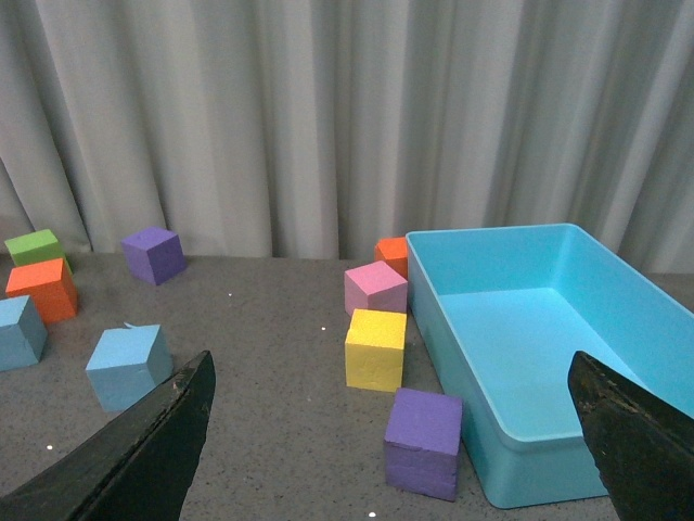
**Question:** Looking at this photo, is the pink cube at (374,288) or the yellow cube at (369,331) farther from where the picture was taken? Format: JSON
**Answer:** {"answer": "pink cube"}

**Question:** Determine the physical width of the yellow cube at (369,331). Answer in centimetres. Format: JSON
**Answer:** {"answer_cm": 5.8}

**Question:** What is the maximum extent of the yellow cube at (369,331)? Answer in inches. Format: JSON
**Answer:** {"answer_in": 3.2}

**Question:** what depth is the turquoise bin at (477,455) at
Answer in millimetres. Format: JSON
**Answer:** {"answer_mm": 354}

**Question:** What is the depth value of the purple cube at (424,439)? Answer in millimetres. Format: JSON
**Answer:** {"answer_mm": 332}

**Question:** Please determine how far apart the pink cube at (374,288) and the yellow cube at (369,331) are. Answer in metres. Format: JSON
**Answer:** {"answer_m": 0.085}

